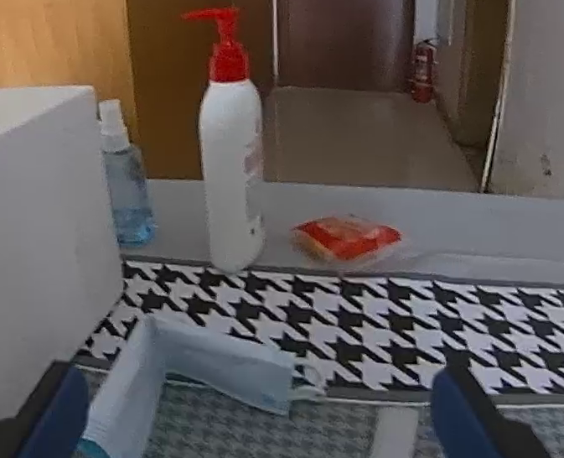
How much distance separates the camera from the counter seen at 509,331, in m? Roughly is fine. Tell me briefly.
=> The counter seen at 509,331 has a depth from the camera of 0.34 meters.
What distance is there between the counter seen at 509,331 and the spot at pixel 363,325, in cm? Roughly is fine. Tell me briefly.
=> From the counter seen at 509,331 to the spot at pixel 363,325 it is 11 centimeters.
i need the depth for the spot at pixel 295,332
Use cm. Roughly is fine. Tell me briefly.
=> In camera coordinates, the spot at pixel 295,332 has a depth of 34 centimeters.
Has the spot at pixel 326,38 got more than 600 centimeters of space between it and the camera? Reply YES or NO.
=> NO
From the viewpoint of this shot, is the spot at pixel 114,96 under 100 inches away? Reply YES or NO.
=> YES
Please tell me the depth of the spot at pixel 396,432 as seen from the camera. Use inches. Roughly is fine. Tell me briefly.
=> In camera coordinates, the spot at pixel 396,432 has a depth of 10 inches.
